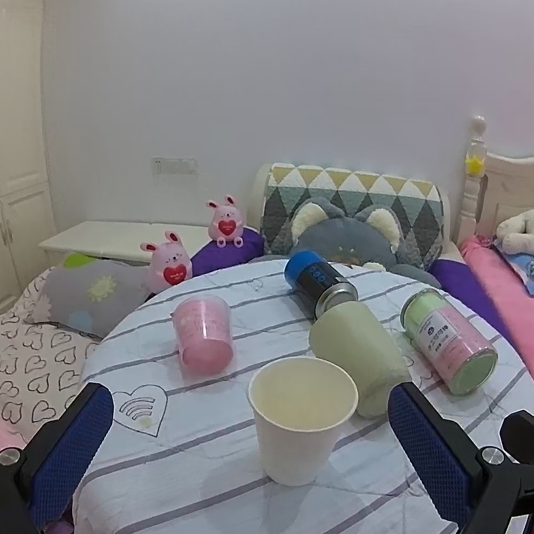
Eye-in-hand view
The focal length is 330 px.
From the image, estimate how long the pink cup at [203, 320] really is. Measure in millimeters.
It's 84 millimeters long.
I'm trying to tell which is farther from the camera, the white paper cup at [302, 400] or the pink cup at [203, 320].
The pink cup is deeper.
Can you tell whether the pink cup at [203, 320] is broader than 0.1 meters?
nope
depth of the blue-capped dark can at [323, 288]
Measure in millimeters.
It's about 410 millimeters away.
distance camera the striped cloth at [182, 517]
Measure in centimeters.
19.9 centimeters.
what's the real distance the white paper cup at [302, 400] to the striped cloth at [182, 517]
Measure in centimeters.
About 13.1 centimeters.
